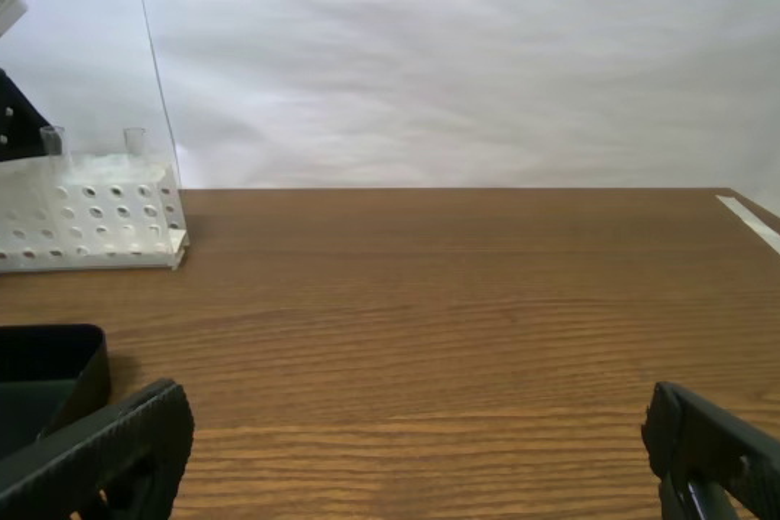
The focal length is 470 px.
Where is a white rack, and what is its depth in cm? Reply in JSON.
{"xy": [90, 217], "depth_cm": 40.6}
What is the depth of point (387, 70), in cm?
55.4
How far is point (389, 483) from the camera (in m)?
0.27
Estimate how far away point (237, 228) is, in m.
0.52
